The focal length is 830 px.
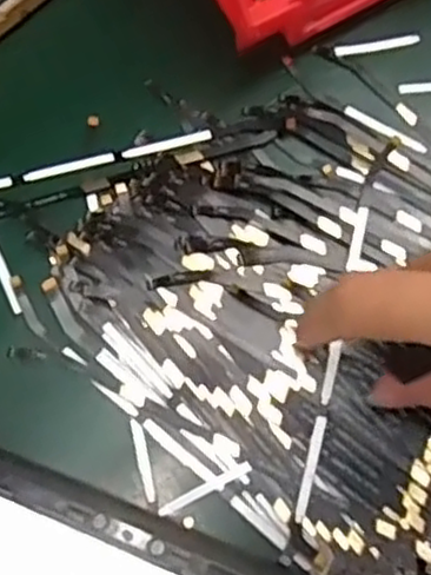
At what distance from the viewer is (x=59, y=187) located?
0.946 ft

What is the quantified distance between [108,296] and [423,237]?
10.8 cm

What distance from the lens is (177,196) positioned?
28.2 centimetres

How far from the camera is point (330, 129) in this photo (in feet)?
0.963

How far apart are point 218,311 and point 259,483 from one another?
0.055 metres

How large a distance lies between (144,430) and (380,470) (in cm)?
7.5

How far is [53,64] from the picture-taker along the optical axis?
30.1cm

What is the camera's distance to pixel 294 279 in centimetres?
27.5

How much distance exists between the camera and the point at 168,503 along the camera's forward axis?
26.5 centimetres

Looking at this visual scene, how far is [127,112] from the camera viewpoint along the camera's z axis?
0.975 ft

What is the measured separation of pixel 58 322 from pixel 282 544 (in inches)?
3.90

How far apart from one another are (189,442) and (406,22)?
6.79 inches

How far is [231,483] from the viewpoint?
26.5 cm

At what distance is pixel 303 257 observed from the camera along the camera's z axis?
0.278 metres

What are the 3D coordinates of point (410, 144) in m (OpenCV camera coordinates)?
(0.069, -0.051, 0.292)

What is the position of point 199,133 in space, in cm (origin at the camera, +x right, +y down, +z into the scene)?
(-0.6, -5.5, 29.4)

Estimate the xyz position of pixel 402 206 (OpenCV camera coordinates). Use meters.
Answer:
(0.065, -0.028, 0.286)

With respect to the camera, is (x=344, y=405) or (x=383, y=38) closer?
(x=344, y=405)

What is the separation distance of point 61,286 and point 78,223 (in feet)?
0.073

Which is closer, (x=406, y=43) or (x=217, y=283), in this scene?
(x=217, y=283)
